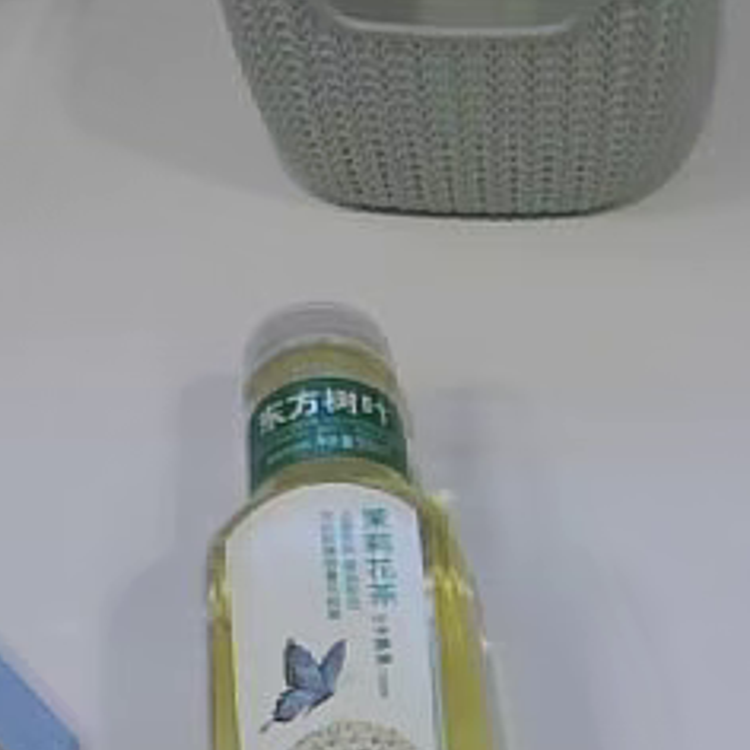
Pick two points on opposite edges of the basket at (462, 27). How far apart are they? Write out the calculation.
Real span ≈ 14.5 cm
Edges: (233, 49), (716, 49)
Span in pixels = 716 − 233 = 483 px
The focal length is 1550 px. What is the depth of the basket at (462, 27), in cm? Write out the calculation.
Depth = focal length × real span ÷ span in pixels = 1550 × 14.5 ÷ 483 = 46.5 cm
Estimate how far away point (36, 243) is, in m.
0.497
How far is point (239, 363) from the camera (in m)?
0.466
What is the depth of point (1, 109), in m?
0.537
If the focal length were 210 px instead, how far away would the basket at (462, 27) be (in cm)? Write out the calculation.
Depth = focal length × real span ÷ span in pixels = 210 × 14.5 ÷ 483 = 6.3 cm
